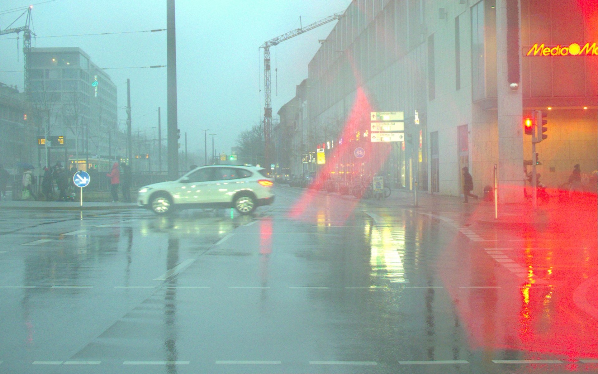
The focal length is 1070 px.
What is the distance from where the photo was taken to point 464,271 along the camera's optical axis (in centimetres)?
5620

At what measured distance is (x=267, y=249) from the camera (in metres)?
34.0

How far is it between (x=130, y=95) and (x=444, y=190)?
22.3 metres

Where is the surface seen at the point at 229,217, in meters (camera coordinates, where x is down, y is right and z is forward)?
(1.08, -2.16, 34.06)

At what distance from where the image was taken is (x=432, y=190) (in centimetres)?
5650

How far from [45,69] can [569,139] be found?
2454 cm

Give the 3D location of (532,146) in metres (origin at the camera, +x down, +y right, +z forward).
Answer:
(-1.54, 9.91, 44.93)

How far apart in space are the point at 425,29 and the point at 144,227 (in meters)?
22.9

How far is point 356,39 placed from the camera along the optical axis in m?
56.5

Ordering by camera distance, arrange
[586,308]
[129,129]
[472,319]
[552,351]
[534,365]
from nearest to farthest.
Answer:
[534,365], [552,351], [586,308], [129,129], [472,319]

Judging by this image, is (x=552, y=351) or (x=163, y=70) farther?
(x=163, y=70)

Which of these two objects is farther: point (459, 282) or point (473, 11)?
point (459, 282)

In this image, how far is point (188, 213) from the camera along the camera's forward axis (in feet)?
111

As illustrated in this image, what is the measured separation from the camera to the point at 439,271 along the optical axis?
56.4 m

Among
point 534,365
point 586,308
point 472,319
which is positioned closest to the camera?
point 534,365

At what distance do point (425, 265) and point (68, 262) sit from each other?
76.0 feet

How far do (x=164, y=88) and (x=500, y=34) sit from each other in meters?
16.9

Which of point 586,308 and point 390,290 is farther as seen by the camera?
point 390,290

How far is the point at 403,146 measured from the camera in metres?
56.8

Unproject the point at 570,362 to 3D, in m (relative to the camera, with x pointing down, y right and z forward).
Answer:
(1.39, 2.14, 8.36)

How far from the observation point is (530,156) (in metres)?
45.0

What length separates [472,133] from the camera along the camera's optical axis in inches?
2217

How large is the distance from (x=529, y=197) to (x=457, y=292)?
12390 mm
